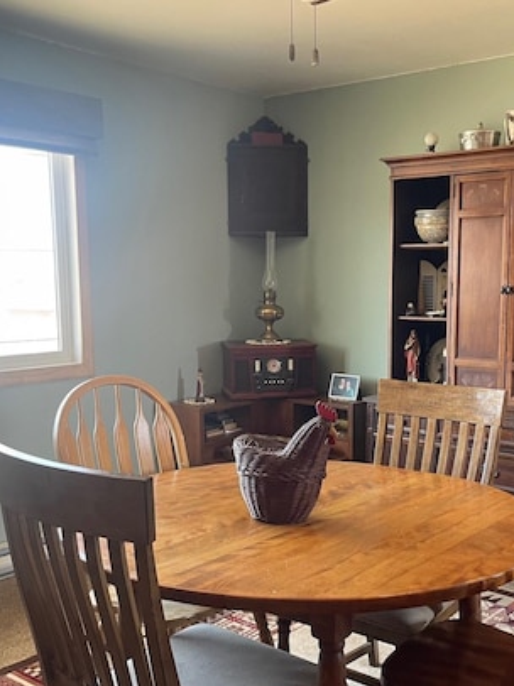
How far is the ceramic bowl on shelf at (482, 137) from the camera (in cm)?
356.4
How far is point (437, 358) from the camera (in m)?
4.010
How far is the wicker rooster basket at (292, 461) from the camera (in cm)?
187.7
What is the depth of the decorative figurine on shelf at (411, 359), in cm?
389.1
